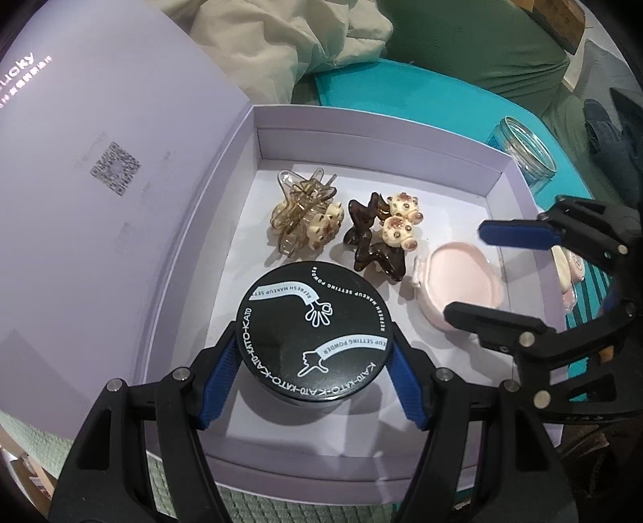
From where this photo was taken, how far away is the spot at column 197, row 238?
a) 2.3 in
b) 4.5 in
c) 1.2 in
b
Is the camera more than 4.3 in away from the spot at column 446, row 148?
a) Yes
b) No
a
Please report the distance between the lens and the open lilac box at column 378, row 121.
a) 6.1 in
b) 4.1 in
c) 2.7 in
a
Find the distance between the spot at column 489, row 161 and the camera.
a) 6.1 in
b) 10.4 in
a
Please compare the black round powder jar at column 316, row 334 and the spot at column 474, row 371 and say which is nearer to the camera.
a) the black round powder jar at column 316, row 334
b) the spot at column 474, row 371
a
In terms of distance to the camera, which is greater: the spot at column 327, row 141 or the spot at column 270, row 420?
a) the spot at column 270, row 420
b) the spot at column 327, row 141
b
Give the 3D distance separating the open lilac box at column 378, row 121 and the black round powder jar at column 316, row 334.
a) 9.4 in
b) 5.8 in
b
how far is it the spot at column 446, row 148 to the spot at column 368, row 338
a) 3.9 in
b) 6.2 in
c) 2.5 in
b
